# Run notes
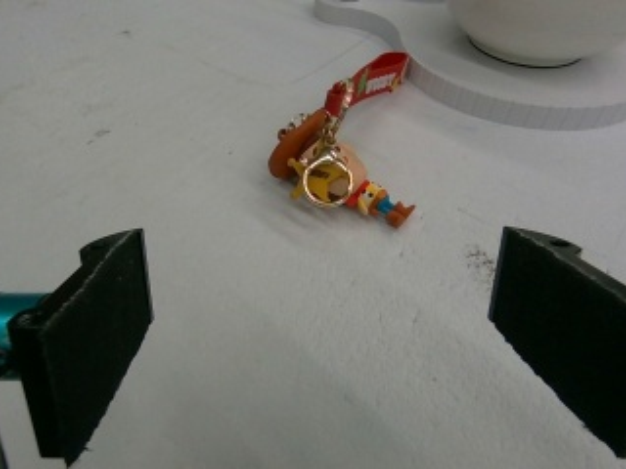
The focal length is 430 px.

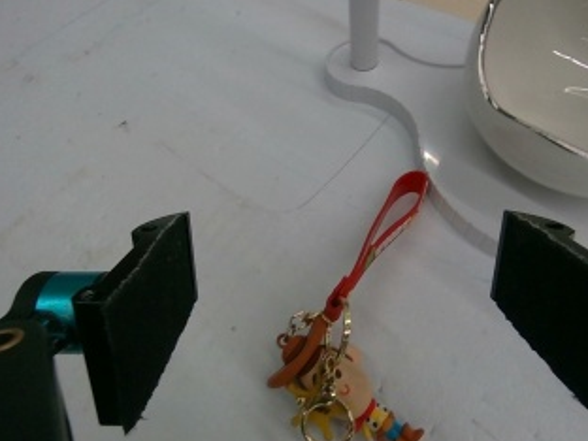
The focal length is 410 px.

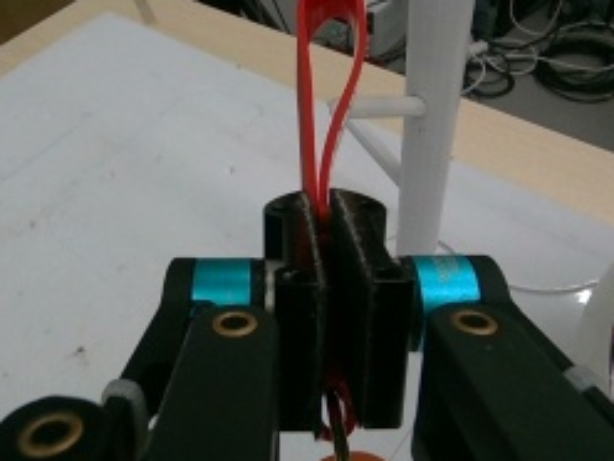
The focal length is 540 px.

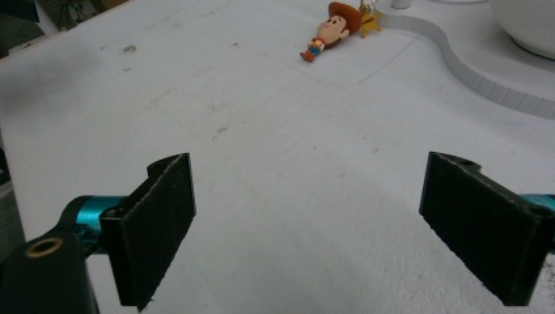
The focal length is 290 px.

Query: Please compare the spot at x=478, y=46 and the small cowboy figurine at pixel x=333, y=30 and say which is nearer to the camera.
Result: The spot at x=478, y=46.
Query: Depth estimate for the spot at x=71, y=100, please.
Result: ~323 millimetres.
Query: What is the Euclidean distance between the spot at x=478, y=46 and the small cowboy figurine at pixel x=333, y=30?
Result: ~127 millimetres.
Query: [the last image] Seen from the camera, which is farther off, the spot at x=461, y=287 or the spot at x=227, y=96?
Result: The spot at x=227, y=96.
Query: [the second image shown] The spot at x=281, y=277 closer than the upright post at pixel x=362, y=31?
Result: Yep.
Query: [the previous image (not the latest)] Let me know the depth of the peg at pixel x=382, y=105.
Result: ~170 millimetres.
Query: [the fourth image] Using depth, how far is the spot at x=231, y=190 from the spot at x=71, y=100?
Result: ~253 millimetres.
